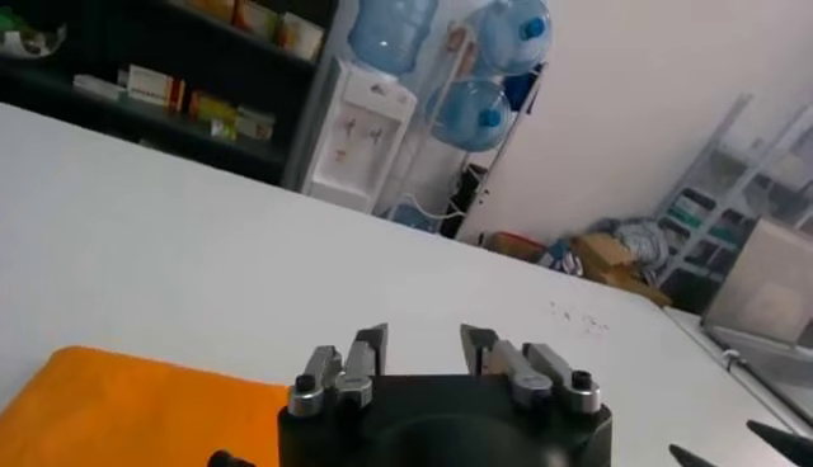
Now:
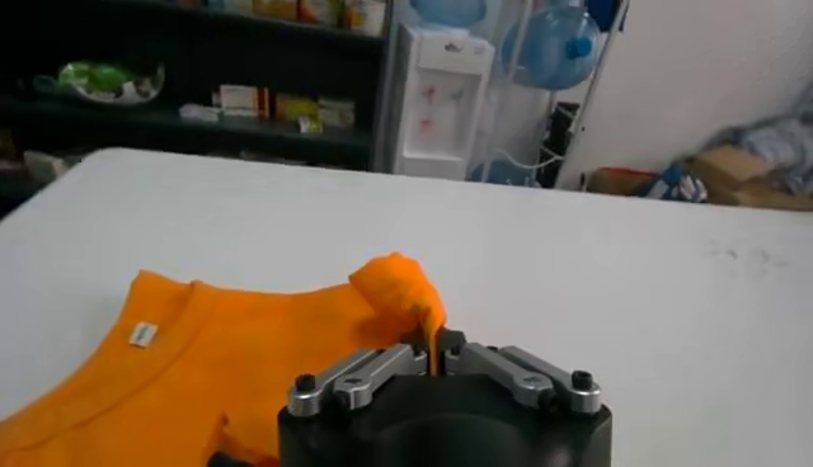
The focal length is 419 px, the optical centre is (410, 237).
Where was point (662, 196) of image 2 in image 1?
[549, 266]
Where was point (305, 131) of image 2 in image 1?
[216, 134]
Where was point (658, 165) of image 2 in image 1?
[548, 239]
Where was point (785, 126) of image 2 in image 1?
[648, 225]
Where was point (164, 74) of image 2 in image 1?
[65, 35]
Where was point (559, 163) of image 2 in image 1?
[461, 218]
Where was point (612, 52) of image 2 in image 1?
[519, 130]
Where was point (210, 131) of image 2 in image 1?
[107, 109]
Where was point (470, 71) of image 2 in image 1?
[391, 116]
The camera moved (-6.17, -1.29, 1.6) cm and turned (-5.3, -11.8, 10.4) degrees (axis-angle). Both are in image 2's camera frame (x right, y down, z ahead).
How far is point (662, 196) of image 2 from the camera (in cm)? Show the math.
Same point in image 1: (549, 266)
Lens distortion: small
Corrected for the turn = (549, 266) rotated by (5.3, 11.8, -10.4) degrees = (653, 192)
Parallax in x = 653 - 662 = -9 px, too small to triangulate
Depth by eye ≈ 203.1 cm
